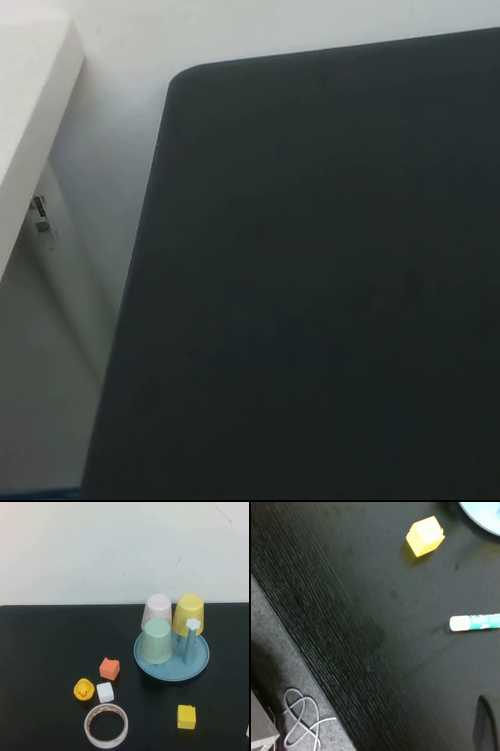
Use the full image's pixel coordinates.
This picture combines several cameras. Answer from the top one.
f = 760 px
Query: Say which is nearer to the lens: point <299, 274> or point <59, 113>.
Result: point <299, 274>
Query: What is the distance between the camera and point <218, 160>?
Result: 52.4 cm
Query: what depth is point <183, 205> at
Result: 49.0 cm
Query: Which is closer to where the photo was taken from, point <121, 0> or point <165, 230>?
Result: point <165, 230>
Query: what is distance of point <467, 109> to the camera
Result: 53.1 cm
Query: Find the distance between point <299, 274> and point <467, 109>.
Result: 19.9 cm
